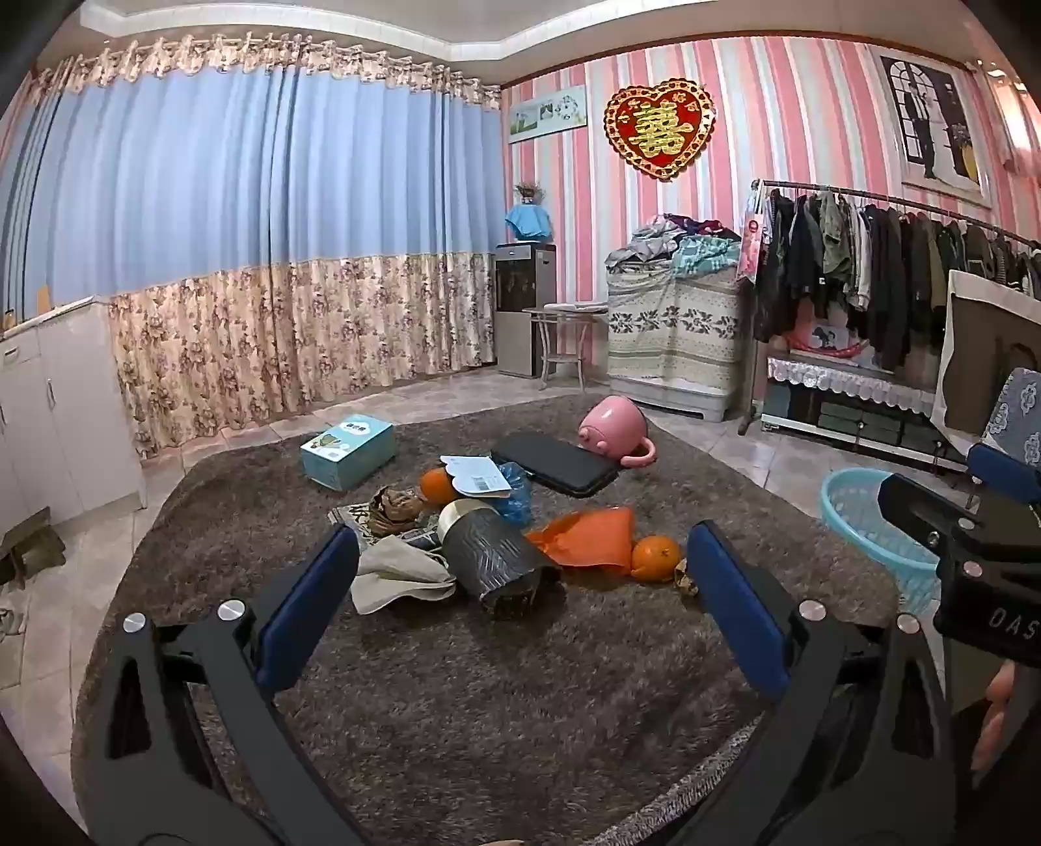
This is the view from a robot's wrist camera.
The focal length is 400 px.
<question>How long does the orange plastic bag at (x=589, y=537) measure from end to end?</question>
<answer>Approximately 0.091 meters.</answer>
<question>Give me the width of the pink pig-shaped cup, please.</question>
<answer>Approximately 0.103 meters.</answer>
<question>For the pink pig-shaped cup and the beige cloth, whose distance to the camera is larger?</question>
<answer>The pink pig-shaped cup.</answer>
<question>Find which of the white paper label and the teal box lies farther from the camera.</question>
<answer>The teal box.</answer>
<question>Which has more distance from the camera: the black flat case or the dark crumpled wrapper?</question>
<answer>The black flat case.</answer>
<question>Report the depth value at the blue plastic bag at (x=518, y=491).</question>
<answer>Approximately 0.391 meters.</answer>
